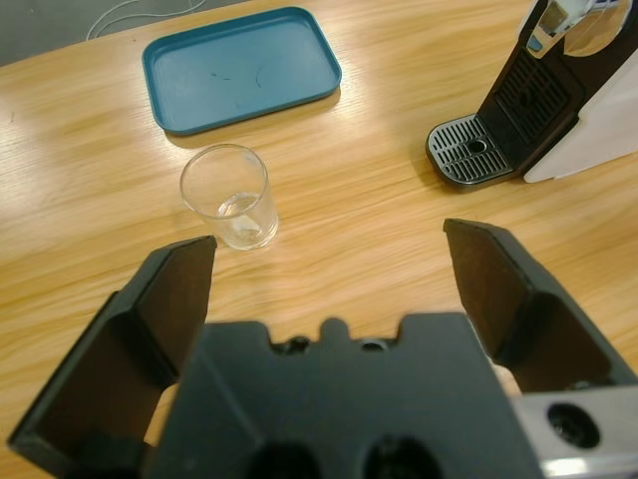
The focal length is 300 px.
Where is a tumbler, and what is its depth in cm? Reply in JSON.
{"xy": [229, 196], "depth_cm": 31.6}
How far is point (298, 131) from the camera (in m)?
0.364
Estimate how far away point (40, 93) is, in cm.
37.7
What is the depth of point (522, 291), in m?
0.074
